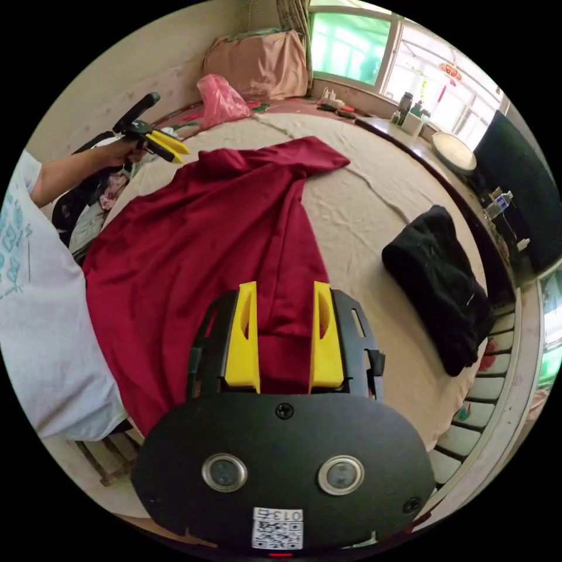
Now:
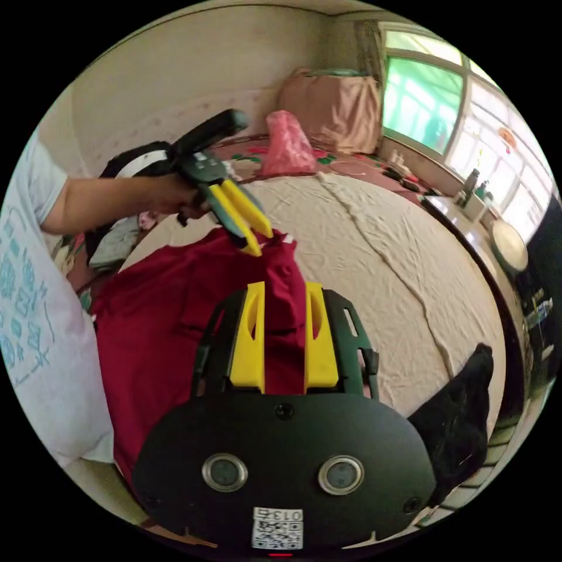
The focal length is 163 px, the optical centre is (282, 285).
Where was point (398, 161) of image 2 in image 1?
[331, 96]
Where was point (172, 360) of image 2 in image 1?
[165, 265]
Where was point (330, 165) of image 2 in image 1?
[265, 110]
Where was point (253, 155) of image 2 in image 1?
[189, 122]
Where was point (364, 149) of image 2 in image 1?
[296, 93]
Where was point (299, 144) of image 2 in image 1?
[232, 98]
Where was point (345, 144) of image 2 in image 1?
[276, 92]
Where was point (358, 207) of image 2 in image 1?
[294, 130]
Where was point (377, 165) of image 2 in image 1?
[311, 104]
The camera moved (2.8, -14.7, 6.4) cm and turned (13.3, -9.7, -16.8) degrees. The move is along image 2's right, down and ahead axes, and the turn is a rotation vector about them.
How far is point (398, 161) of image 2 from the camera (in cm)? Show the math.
Same point in image 1: (331, 96)
Lens distortion: too large to triangulate
Depth by eye ≈ 76.4 cm
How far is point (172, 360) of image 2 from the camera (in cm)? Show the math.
Same point in image 1: (165, 265)
Lens distortion: too large to triangulate
Depth by eye ≈ 21.5 cm
